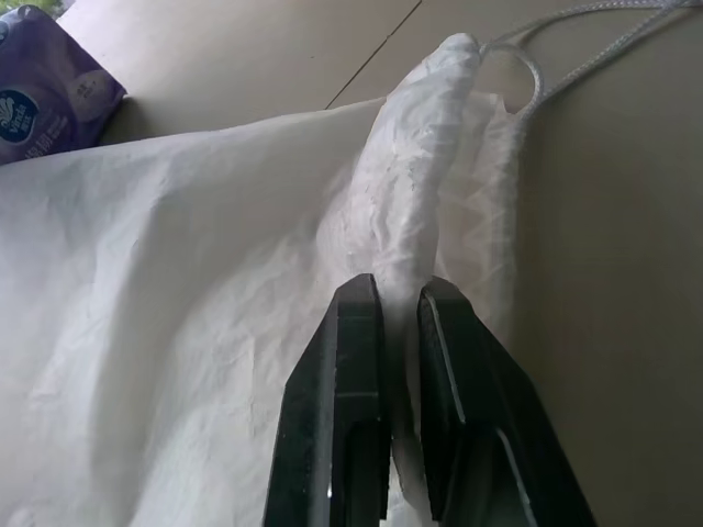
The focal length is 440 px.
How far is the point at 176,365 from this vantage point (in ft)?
0.468

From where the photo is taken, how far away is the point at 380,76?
202 millimetres

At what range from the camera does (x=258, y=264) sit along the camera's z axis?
149mm

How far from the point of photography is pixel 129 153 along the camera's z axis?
8.02 inches

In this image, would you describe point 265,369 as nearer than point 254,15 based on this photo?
Yes

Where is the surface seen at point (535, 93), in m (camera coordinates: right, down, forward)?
(0.069, -0.065, 0.161)

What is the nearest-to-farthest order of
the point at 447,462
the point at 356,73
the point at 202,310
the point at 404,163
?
the point at 447,462
the point at 404,163
the point at 202,310
the point at 356,73

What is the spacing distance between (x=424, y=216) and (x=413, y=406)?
0.038m

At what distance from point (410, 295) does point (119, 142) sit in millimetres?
266

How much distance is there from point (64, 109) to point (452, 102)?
0.837ft

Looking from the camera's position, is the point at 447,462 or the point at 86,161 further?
the point at 86,161

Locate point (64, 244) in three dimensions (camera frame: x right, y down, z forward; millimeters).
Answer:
(-133, -10, 198)

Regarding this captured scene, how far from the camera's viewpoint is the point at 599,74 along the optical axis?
0.159m

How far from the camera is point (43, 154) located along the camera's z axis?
250 millimetres

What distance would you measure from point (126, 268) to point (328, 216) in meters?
0.083

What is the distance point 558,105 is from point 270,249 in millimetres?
118

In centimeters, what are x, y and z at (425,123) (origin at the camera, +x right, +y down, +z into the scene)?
(1.9, -3.6, 10.9)

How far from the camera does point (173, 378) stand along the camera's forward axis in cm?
14.2

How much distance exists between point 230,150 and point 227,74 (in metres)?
0.116

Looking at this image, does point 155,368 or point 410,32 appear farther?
point 410,32

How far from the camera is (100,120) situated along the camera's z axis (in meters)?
0.285

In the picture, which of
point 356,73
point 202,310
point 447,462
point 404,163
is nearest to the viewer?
point 447,462

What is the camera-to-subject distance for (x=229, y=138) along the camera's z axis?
0.179 m
